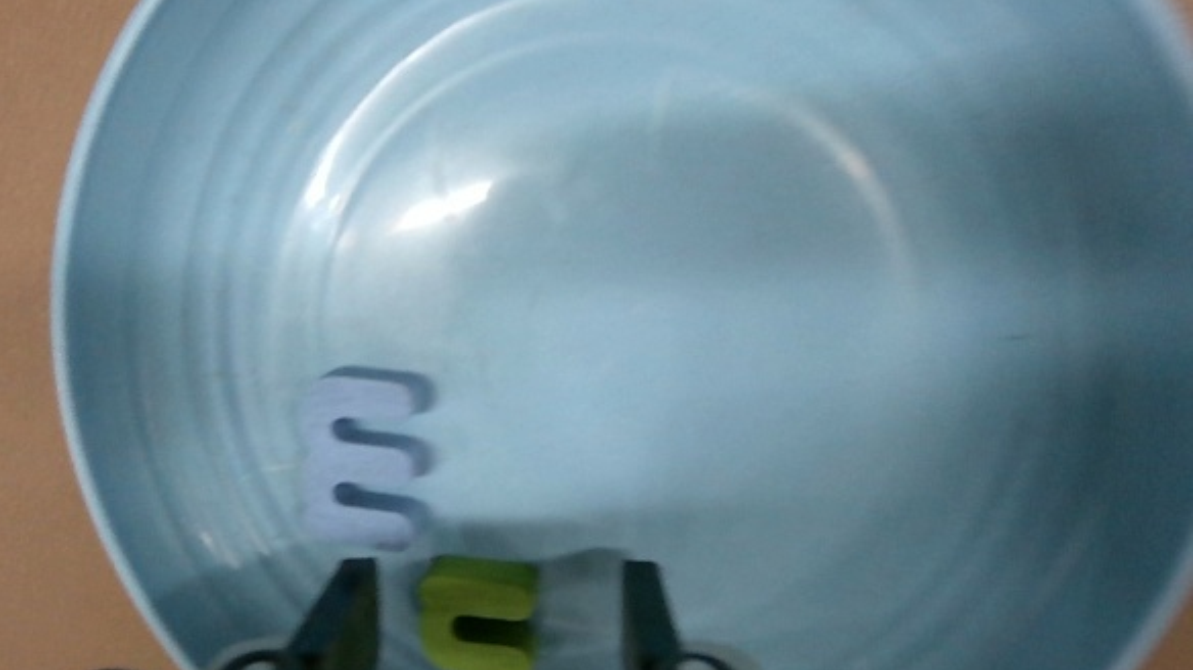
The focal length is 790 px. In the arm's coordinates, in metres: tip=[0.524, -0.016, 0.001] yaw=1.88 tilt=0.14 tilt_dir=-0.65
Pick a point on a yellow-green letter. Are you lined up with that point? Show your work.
Yellow-green letter: at (481, 615)
Spot straight below the gripper: (496, 630)
Gap right in the picture ≈ -0.004 m
Gap up in the picture ≈ 0.001 m
Picture right, in the arm's axes = (cos(yaw), sin(yaw)) = (cos(1.88), sin(1.88)) = (-0.304, 0.953)
Picture up, in the arm's axes = (-sin(yaw), cos(yaw)) = (-0.953, -0.304)
Move = gap right × picture right + gap up × picture up = -0.004 × (-0.304, 0.953) + 0.001 × (-0.953, -0.304) = (0.000, -0.004) m
Target = tip + move = (0.524, -0.016) + (0.000, -0.004) = (0.524, -0.020) m
Distance to move = √(0.000² + (-0.004)²) = 0.004 m
Lined up (within 0.02 m)? 0.004 < 0.02, so yes
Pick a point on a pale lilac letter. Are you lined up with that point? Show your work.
Pale lilac letter: at (368, 458)
Spot straight below the gripper: (496, 630)
Gap right in the picture ≈ -0.024 m
Gap up in the picture ≈ 0.037 m
Picture right, in the arm's axes = (cos(yaw), sin(yaw)) = (cos(1.88), sin(1.88)) = (-0.304, 0.953)
Picture up, in the arm's axes = (-sin(yaw), cos(yaw)) = (-0.953, -0.304)
Move = gap right × picture right + gap up × picture up = -0.024 × (-0.304, 0.953) + 0.037 × (-0.953, -0.304) = (-0.028, -0.034) m
Target = tip + move = (0.524, -0.016) + (-0.028, -0.034) = (0.496, -0.050) m
Distance to move = √((-0.028)² + (-0.034)²) = 0.044 m
Lined up (within 0.02 m)? 0.044 ≥ 0.02, so no
